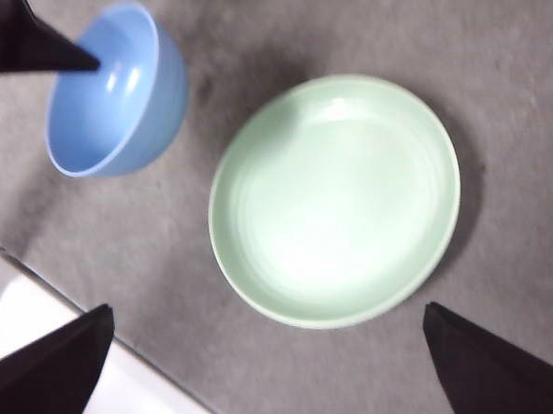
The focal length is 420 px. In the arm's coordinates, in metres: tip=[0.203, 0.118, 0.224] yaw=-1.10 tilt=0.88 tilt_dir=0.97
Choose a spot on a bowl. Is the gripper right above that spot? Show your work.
Bowl: pixel (337, 186)
Where the gripper would land: (416, 354)
Offset right in the picture ≈ -0.043 m
Offset up in the picture ≈ 0.129 m
Picture right, in the arm's axes = (cos(yaw), sin(yaw)) = (cos(-1.10), sin(-1.10)) = (0.454, -0.891)
Picture up, in the arm's axes = (-sin(yaw), cos(yaw)) = (0.891, 0.454)
Move = offset right × picture right + offset up × picture up = -0.043 × (0.454, -0.891) + 0.129 × (0.891, 0.454) = (0.095, 0.097) m
New position = tip + move = (0.203, 0.118) + (0.095, 0.097) = (0.298, 0.215) m
Length of the move = √(0.095² + 0.097²) = 0.136 m
Lined up (within 0.02 m)? 0.136 ≥ 0.02, so no
